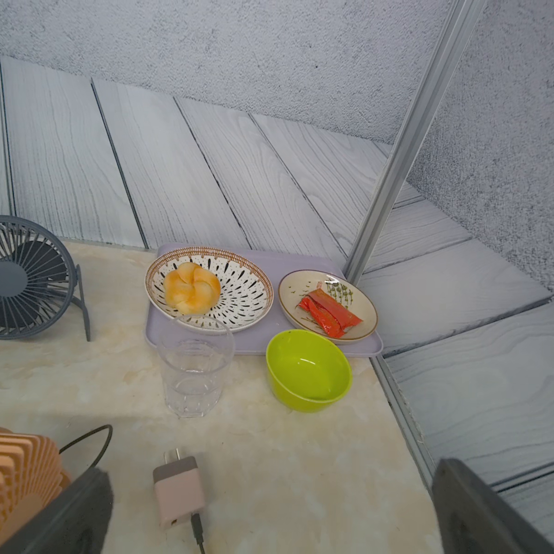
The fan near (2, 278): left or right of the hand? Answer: left
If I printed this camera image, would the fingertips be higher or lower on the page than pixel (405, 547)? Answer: higher
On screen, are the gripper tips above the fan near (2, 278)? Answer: no
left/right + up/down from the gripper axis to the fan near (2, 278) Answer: left by 27.7 centimetres, down by 4.4 centimetres
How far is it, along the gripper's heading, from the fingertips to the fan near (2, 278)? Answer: 24.0 centimetres
